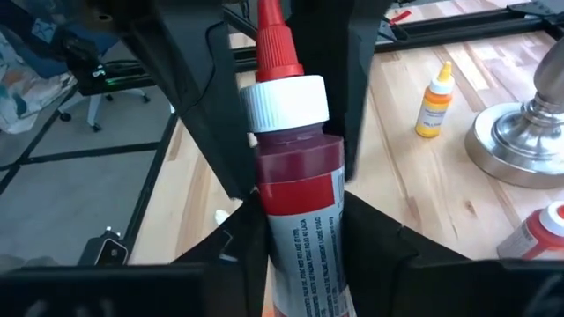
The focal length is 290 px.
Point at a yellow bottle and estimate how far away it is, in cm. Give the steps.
Pixel: (437, 98)
Endpoints: (424, 95), (449, 103)
Size in the image = sqrt((449 - 424)^2 + (103 - 95)^2) = 26 px
Actual size: about 3.3 cm
Depth = focal length * actual size / size in the image = 290 * 3.3 / 26 = 36.8 cm
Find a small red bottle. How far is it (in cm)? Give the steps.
Pixel: (300, 153)
Endpoints: (256, 165), (343, 151)
Size in the image = sqrt((343 - 256)^2 + (165 - 151)^2) = 88 px
Actual size: about 2.6 cm
Depth = focal length * actual size / size in the image = 290 * 2.6 / 88 = 8.6 cm
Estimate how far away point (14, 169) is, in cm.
191.9
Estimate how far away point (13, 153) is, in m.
2.039
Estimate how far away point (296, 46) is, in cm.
11.9
